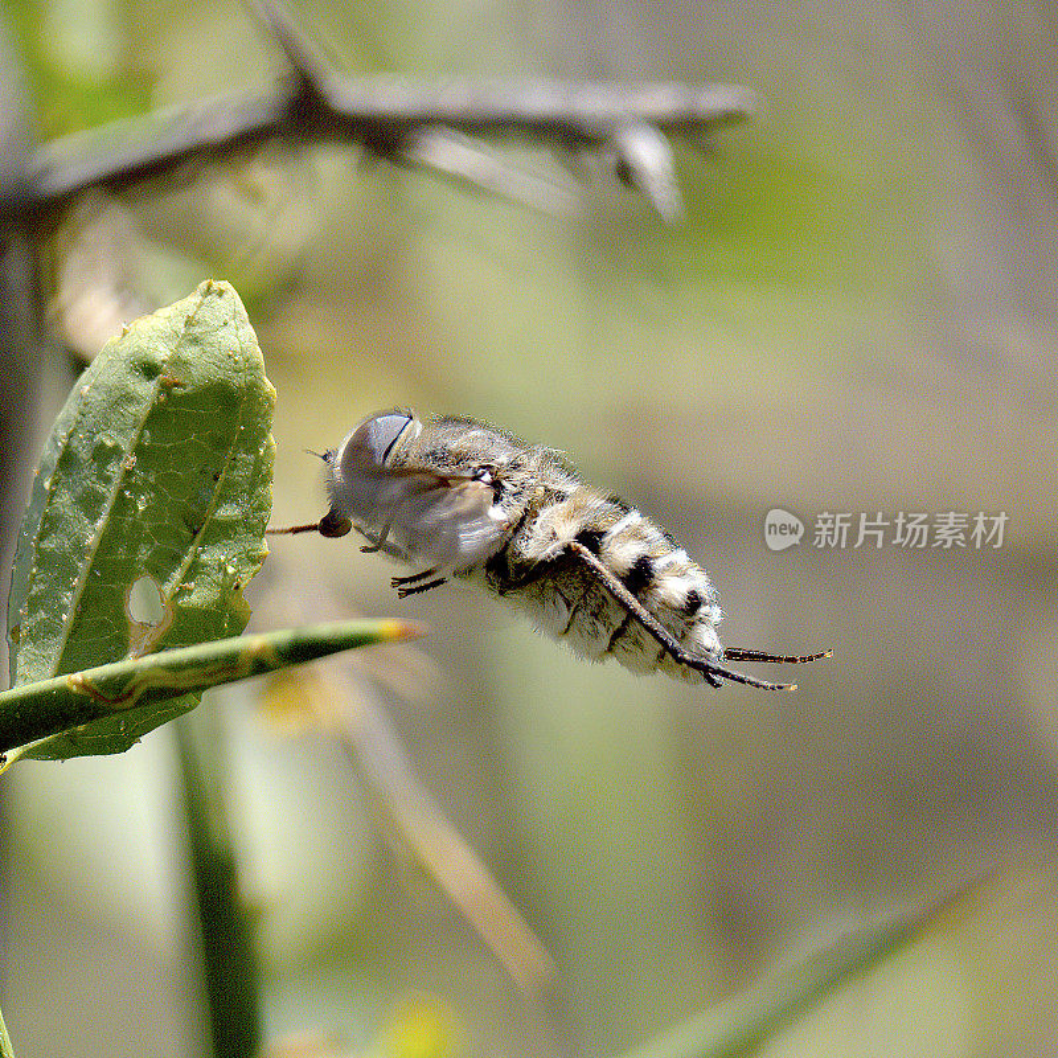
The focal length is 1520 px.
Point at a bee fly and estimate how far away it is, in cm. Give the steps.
Location: (529, 541)
Opposite edges: (327, 454), (791, 684)
Span in pixels = sqrt((791 - 327)^2 + (684 - 454)^2) = 518 px
Actual span ≈ 1.7 cm
Depth = focal length * actual span / span in pixels = 1520 * 1.7 / 518 = 5.0 cm
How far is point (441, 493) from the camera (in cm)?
5.0
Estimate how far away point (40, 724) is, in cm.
3.2
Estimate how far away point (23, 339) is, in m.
0.056
